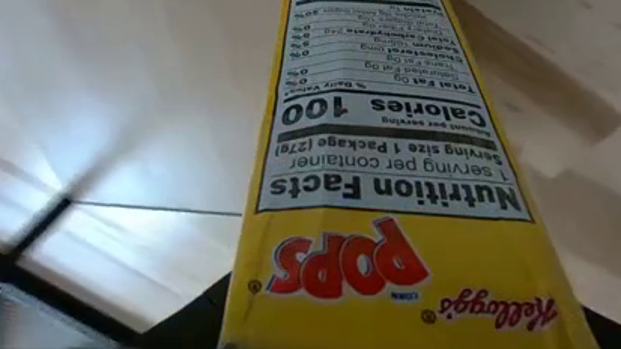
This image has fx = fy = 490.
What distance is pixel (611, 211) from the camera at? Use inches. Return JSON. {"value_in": 8.9}
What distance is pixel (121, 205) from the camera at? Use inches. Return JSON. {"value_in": 10.5}
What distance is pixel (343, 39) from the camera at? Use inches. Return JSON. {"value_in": 3.8}
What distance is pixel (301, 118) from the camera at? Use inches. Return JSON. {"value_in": 3.1}
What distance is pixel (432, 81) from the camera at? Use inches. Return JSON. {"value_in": 3.4}
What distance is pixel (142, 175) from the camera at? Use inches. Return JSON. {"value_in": 9.6}
